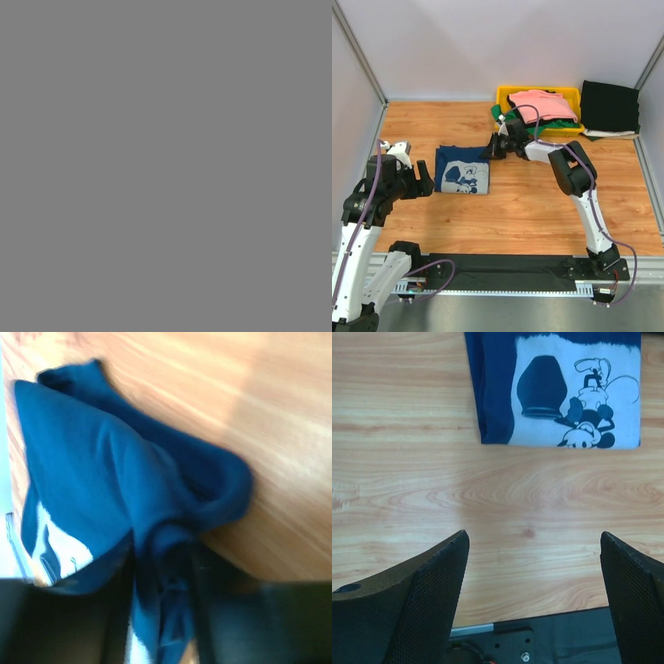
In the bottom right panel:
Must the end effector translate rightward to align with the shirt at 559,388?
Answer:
yes
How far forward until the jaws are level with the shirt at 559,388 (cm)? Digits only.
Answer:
22.5
